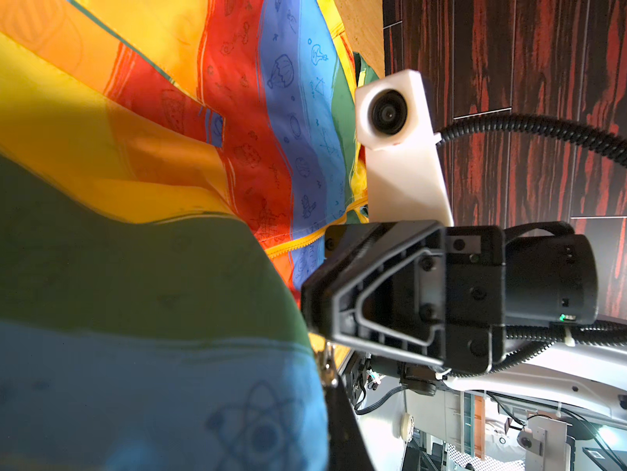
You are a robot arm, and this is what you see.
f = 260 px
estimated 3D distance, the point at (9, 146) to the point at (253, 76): 14.4 centimeters
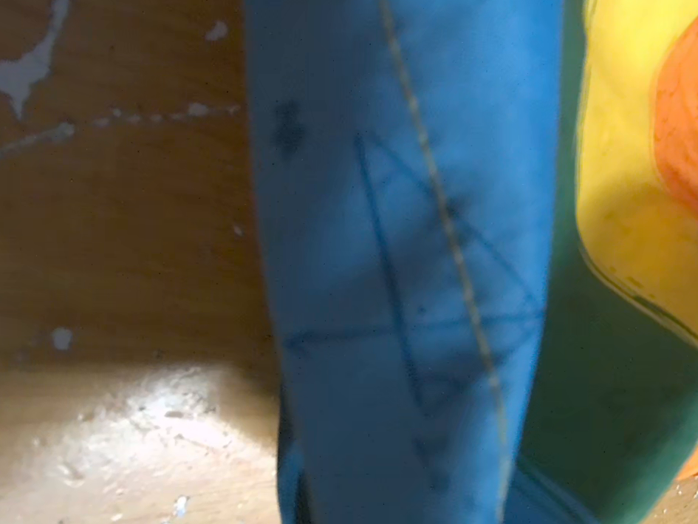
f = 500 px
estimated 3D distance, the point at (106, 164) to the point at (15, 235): 2.0 centimeters
